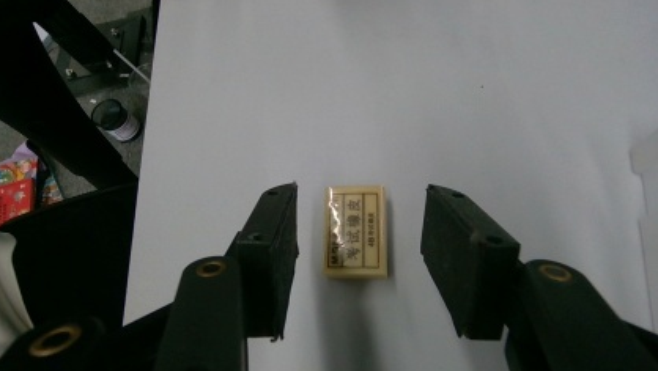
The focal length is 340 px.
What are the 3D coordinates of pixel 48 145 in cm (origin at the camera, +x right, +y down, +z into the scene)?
(-30.0, -4.3, 36.0)

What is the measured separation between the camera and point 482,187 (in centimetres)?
13.4

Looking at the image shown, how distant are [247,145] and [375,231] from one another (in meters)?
0.074

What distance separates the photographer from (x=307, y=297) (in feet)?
0.422

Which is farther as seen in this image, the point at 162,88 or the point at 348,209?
the point at 162,88

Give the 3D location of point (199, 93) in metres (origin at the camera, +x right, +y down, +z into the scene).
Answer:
(-0.067, -0.047, 0.174)

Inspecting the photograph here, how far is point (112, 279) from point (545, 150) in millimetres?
279

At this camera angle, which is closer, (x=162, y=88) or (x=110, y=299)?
(x=162, y=88)

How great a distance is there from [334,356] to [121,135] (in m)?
1.131

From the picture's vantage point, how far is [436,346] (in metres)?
0.116

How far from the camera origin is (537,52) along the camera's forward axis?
0.505ft

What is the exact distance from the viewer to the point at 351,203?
0.126 metres

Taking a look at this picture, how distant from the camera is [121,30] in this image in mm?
1278

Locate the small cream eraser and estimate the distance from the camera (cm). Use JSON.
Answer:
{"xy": [356, 231], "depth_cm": 12.2}

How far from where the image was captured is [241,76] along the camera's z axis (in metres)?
0.175

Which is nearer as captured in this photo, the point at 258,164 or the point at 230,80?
the point at 258,164

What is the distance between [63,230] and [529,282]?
0.319 metres

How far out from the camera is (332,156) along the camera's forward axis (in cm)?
15.0
